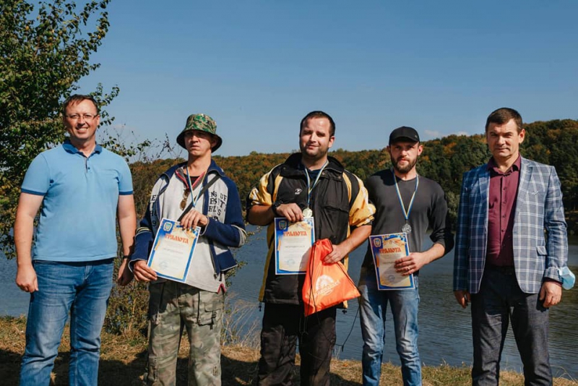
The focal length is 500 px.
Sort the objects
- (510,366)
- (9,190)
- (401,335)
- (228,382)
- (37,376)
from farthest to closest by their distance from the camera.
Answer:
1. (510,366)
2. (9,190)
3. (228,382)
4. (401,335)
5. (37,376)

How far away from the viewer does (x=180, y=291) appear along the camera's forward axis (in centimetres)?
351

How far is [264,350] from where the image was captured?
3.59m

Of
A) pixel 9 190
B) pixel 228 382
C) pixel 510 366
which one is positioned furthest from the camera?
pixel 510 366

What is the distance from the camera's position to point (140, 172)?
6.93 metres

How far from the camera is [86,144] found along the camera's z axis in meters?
3.39

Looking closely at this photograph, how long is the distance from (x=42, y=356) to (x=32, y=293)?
16.0 inches

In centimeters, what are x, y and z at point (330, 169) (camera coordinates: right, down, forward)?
(31, -18, 373)

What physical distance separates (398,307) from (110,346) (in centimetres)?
365

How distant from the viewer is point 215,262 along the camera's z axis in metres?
3.55

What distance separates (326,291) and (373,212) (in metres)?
0.74

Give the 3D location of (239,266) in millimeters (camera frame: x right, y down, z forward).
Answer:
(-677, 1004, 6801)

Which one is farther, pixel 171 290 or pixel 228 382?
pixel 228 382

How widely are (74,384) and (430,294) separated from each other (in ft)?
50.7

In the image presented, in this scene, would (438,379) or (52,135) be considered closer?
(438,379)

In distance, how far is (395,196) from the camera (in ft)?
13.1

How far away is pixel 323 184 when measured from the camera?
366 centimetres

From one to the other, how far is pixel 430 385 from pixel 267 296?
242 centimetres

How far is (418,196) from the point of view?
3980mm

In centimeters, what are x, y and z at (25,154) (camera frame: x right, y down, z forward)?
(-317, -47, 598)

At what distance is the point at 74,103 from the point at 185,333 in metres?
3.89

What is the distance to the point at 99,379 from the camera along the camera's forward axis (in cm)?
475
